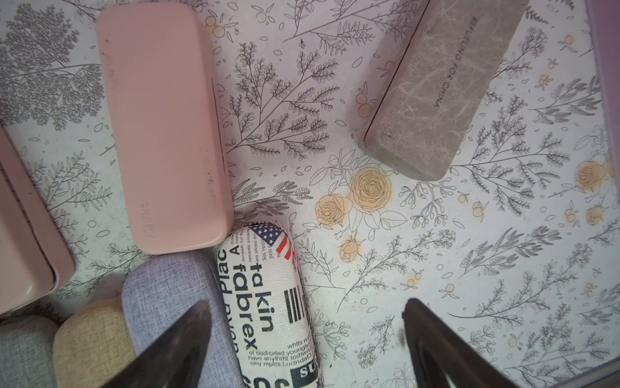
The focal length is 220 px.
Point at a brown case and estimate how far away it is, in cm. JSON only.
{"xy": [446, 90], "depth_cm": 15.4}
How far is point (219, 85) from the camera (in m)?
0.175
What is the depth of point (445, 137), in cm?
15.5
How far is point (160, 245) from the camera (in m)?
0.149
